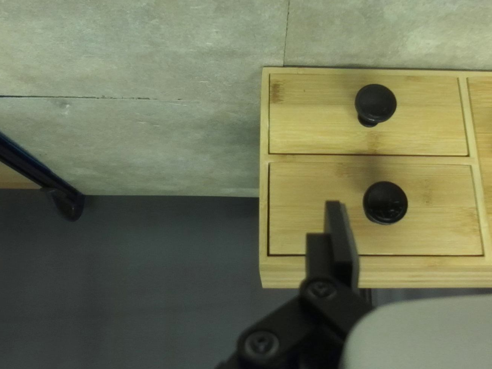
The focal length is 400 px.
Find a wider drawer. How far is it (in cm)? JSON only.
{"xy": [436, 230], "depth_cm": 29.0}
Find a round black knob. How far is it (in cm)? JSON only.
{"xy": [375, 103], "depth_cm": 29.4}
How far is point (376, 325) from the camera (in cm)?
7.7
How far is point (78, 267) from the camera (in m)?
0.66
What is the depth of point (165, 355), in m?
0.64
